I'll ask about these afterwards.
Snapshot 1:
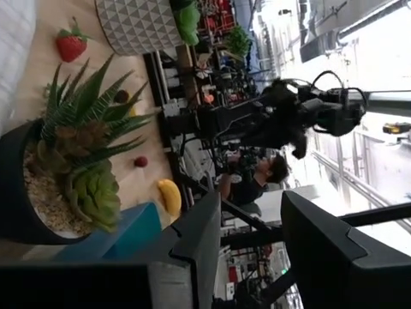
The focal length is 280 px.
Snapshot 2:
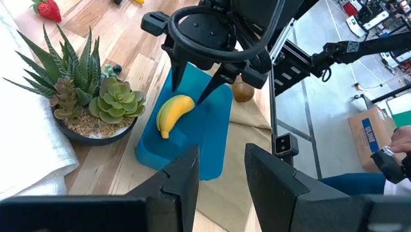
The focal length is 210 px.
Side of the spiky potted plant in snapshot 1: left.
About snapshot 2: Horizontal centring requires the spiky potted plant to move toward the right.
